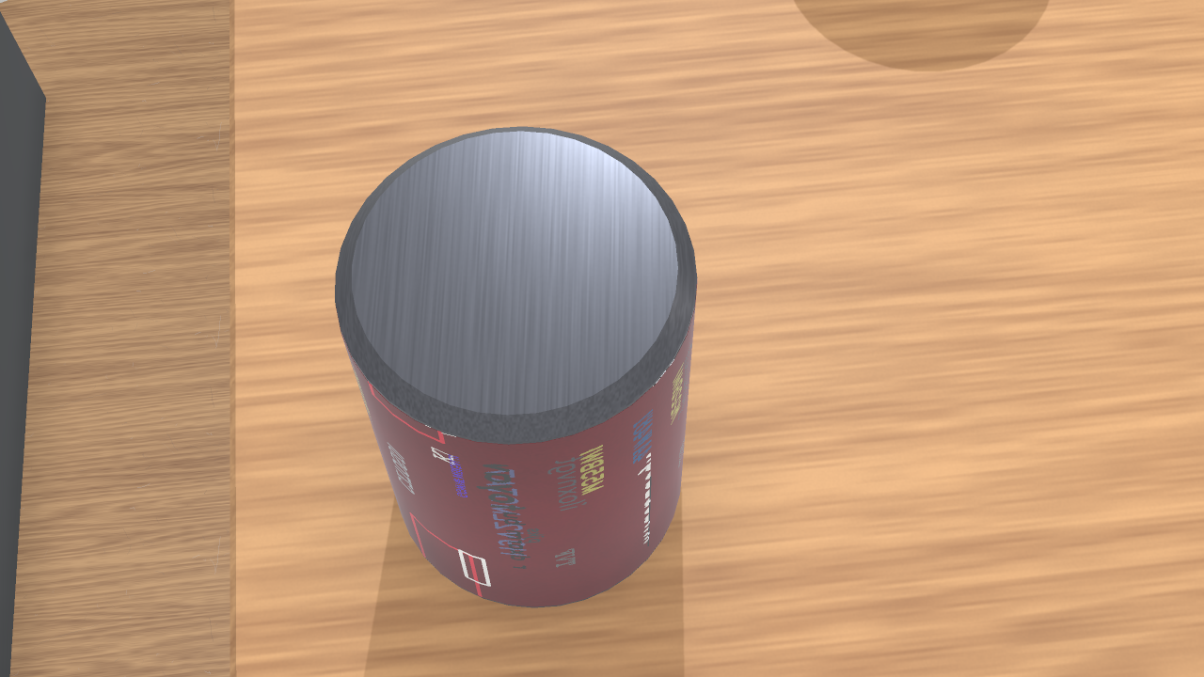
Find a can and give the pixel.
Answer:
(524, 357)

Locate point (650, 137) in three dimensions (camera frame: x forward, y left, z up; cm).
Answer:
(47.7, -1.4, 5.9)

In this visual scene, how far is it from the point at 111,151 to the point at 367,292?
3.731 ft

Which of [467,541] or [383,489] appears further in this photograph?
[383,489]

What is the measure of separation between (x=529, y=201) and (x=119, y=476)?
992mm

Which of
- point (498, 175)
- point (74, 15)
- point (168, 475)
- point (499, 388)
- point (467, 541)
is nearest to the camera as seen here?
point (499, 388)

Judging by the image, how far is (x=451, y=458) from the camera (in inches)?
12.96

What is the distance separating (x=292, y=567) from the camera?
417 mm

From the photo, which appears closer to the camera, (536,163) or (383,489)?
(536,163)

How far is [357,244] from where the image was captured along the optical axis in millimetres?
333

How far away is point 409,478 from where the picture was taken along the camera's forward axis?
0.358m

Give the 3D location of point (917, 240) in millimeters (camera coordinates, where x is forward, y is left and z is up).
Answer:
(460, -89, 28)

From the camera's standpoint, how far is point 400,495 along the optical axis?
0.385 m

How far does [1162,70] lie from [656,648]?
0.763 feet

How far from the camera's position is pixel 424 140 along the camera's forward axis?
18.78 inches

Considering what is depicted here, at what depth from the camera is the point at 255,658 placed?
1.333ft

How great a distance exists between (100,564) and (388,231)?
0.966 meters

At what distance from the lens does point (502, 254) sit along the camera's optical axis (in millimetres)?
332
